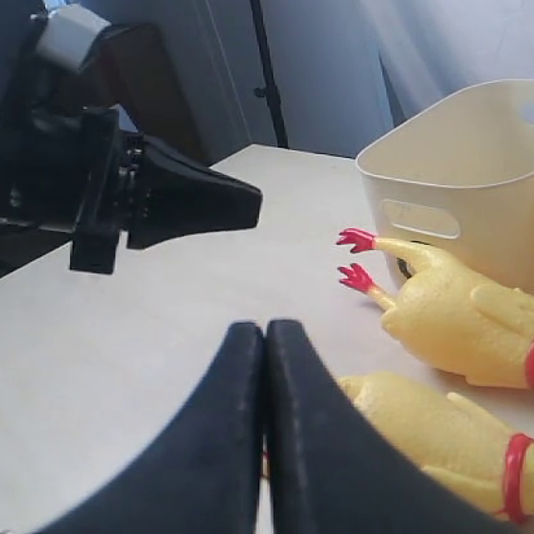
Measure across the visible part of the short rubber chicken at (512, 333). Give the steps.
Actual size ≈ 7.6 cm
Edge pixels: (486, 386), (532, 296)
Size in the image = √((532 − 486)² + (386 − 296)²) = 101 px
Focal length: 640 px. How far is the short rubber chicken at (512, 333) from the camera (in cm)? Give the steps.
Distance from the camera = focal length × actual size / size in the image = 640 × 7.6 / 101 = 48.2 cm
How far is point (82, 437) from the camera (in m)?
0.57
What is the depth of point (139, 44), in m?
2.24
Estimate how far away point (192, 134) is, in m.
2.39
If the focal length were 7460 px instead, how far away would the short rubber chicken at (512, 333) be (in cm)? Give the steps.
Distance from the camera = focal length × actual size / size in the image = 7460 × 7.6 / 101 = 561.3 cm
